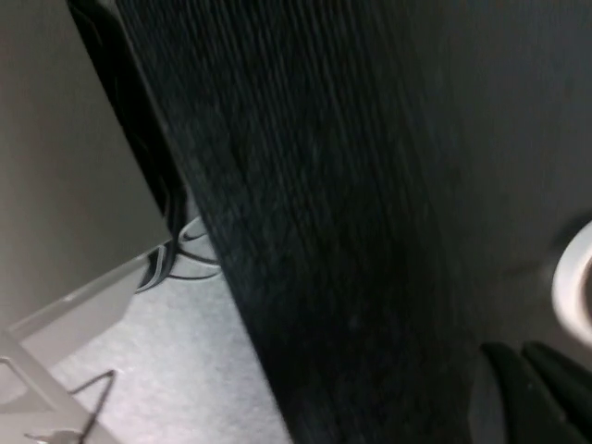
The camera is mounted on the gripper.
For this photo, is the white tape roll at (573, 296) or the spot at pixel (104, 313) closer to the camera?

white tape roll at (573, 296)

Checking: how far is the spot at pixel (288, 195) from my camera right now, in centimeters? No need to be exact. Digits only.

34

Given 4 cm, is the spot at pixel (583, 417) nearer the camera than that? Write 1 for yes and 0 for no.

0

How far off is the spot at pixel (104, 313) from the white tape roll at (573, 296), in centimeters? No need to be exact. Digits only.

75

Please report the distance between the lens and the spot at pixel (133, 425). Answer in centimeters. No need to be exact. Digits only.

125

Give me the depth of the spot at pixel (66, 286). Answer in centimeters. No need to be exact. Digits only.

69

